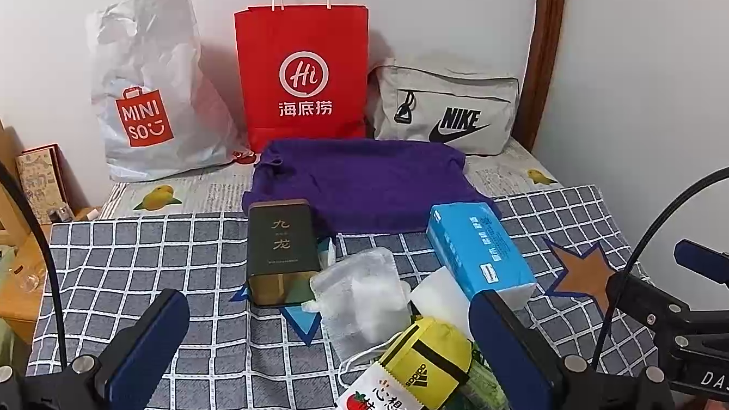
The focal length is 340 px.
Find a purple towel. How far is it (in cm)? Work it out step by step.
Pixel: (363, 178)
Edge pixels: (247, 190), (473, 187)
Size in the image = √((473 − 247)² + (190 − 187)²) = 226 px
True size ≈ 35.2 cm
Distance from the camera = focal length × true size / size in the image = 340 × 35.2 / 226 = 53.0 cm
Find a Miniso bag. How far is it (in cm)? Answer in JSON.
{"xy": [151, 91], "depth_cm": 43.9}
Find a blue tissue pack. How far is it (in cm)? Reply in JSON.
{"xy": [480, 249], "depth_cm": 36.2}
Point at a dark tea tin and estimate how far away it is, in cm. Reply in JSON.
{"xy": [281, 249], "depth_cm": 35.7}
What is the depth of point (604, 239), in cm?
44.4
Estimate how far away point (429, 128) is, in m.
0.611
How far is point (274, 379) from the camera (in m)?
0.292
